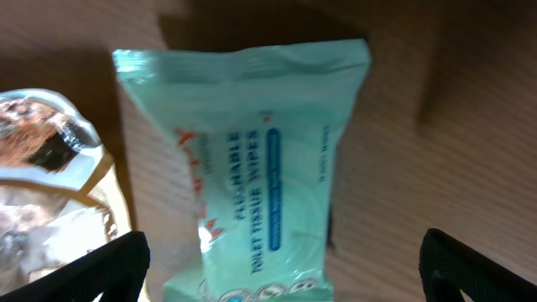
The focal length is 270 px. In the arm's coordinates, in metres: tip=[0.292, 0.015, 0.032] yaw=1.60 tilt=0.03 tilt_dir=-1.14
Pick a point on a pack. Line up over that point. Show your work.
Pack: at (251, 168)
Where the gripper would land: (269, 233)
Offset right in the image ~ -0.006 m
Offset up in the image ~ 0.027 m
Image right, in the arm's axes = (cos(yaw), sin(yaw)) = (cos(1.60), sin(1.60)) = (-0.029, 1.000)
Image up, in the arm's axes = (-sin(yaw), cos(yaw)) = (-1.000, -0.029)
Move = offset right * image right + offset up * image up = -0.006 * (-0.029, 1.000) + 0.027 * (-1.000, -0.029) = (-0.027, -0.007) m
New position = tip + move = (0.292, 0.015) + (-0.027, -0.007) = (0.265, 0.008) m
Length of the move = sqrt((-0.027)**2 + (-0.007)**2) = 0.028 m
Already lined up (within 0.02 m)? 0.028 >= 0.02, so no
